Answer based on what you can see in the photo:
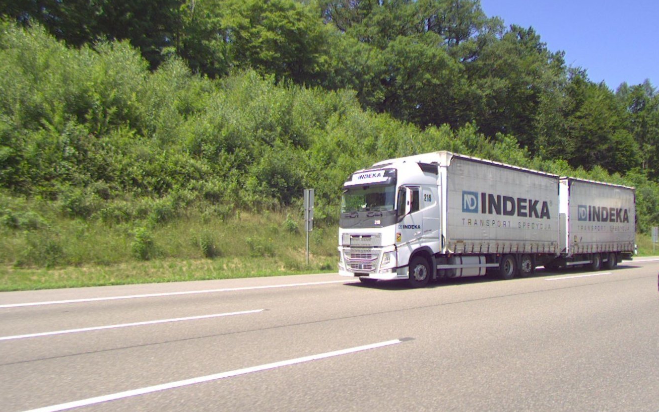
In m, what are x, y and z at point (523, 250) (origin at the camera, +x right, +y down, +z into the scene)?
(7.14, 1.59, 18.00)

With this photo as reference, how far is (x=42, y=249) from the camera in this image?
1651 cm

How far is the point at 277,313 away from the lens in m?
9.27

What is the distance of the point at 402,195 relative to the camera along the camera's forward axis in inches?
550

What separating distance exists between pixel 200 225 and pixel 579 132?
72.2 meters

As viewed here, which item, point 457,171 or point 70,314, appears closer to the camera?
point 70,314

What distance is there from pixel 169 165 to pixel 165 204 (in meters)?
2.76

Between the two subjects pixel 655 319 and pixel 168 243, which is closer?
pixel 655 319

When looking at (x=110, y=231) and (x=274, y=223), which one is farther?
(x=274, y=223)

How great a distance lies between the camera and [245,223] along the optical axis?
22.9 meters

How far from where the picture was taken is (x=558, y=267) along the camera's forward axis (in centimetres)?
2358

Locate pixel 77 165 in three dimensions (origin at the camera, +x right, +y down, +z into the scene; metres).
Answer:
(-10.34, -1.60, 20.43)

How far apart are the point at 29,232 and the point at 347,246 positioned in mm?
11043

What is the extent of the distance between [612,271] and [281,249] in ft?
47.5

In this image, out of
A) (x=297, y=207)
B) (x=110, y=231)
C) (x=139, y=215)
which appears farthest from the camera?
(x=297, y=207)

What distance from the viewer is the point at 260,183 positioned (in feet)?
85.9

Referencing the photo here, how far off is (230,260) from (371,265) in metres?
7.84

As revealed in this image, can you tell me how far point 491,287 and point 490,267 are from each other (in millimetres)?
2658

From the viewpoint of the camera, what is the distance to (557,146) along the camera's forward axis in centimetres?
7294

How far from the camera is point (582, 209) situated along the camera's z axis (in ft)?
69.8

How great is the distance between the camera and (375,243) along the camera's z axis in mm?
14424

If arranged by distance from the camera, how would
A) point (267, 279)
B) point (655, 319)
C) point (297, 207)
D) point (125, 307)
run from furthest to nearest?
point (297, 207) → point (267, 279) → point (125, 307) → point (655, 319)

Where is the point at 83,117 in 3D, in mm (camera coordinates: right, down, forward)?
(-10992, -3782, 22289)
